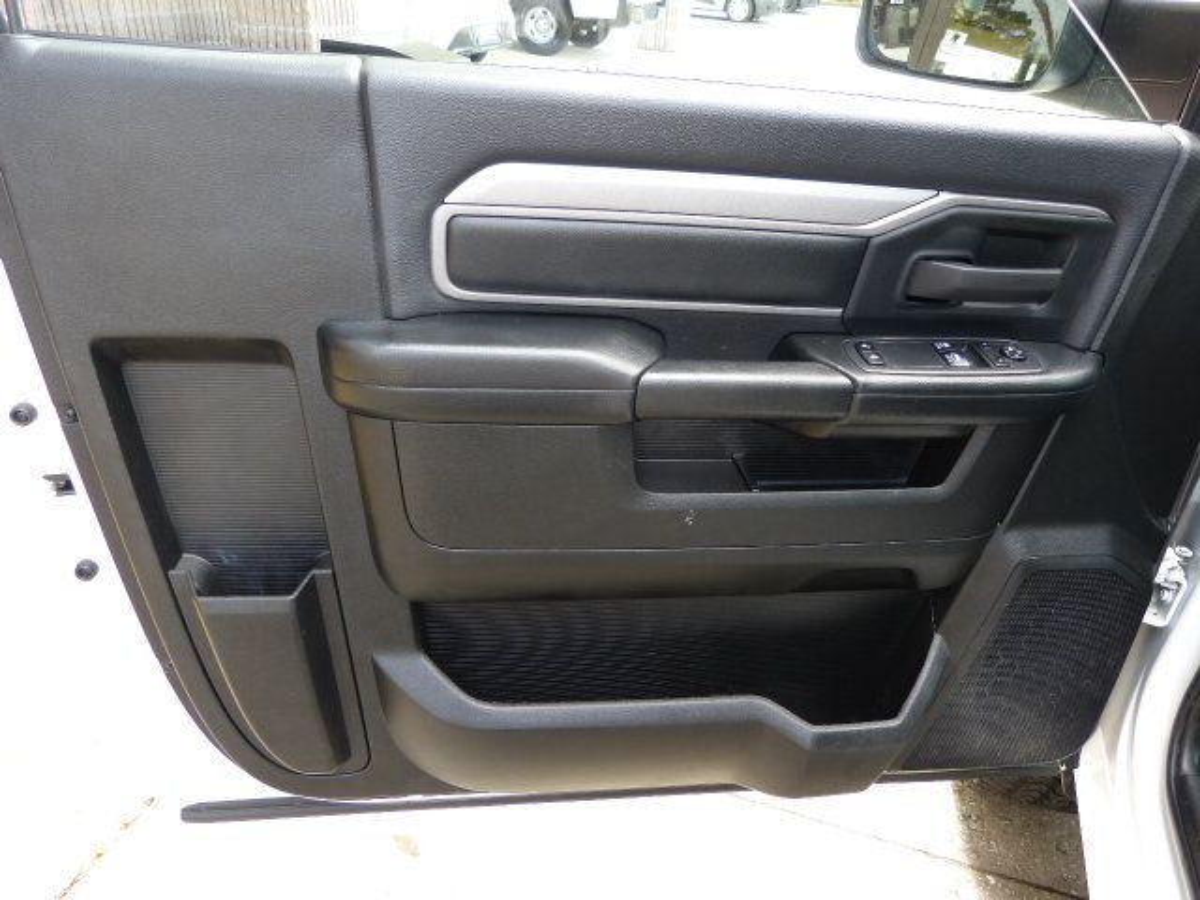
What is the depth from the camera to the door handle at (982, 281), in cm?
70.9
